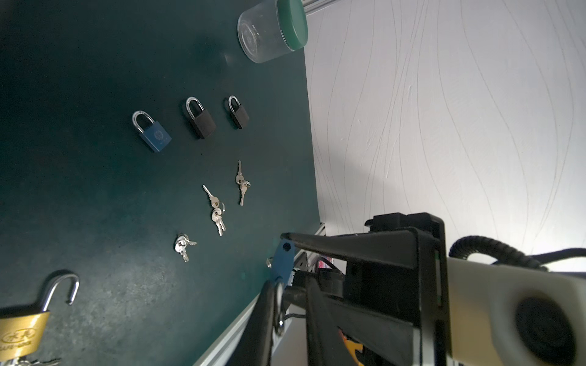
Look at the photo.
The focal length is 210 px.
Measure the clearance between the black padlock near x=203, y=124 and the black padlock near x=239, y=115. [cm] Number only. 5.3
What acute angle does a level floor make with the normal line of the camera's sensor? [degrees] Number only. 26
